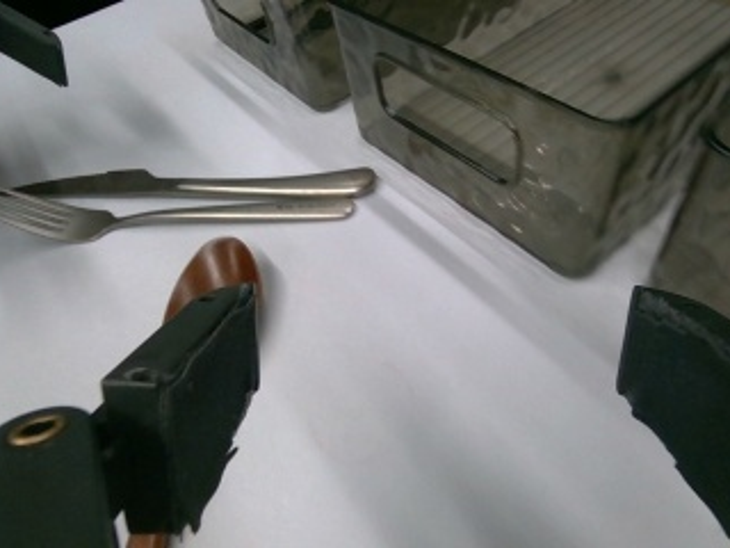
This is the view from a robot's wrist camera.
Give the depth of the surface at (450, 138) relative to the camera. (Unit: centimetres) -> About 25.9 centimetres.
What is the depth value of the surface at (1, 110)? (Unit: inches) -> About 14.7 inches.
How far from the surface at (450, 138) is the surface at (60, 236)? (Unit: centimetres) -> About 21.5 centimetres.
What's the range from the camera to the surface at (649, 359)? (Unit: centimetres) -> About 8.5 centimetres.
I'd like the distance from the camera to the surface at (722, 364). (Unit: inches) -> About 2.7 inches.
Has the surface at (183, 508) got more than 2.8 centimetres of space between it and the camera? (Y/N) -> Y.
